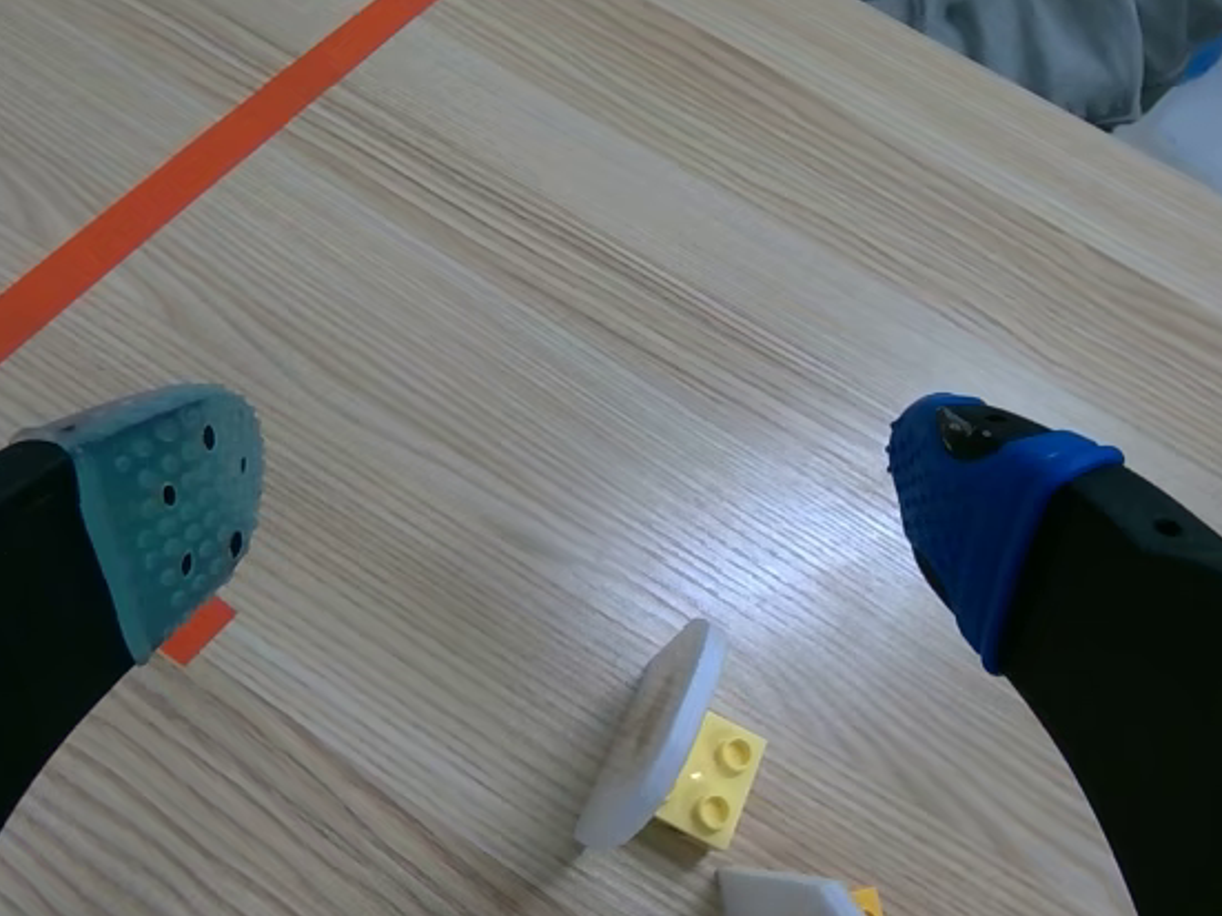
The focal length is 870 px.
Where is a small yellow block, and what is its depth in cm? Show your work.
Position in the image: (704, 803)
Edges: (689, 835), (743, 728)
Span in pixels = √((743 − 689)² + (835 − 728)²) = 120 px
True span ≈ 3.1 cm
Distance from the camera = focal length × true span ÷ span in pixels = 870 × 3.1 ÷ 120 = 22.5 cm
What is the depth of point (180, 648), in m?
0.25
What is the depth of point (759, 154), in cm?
37.1
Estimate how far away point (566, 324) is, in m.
0.32
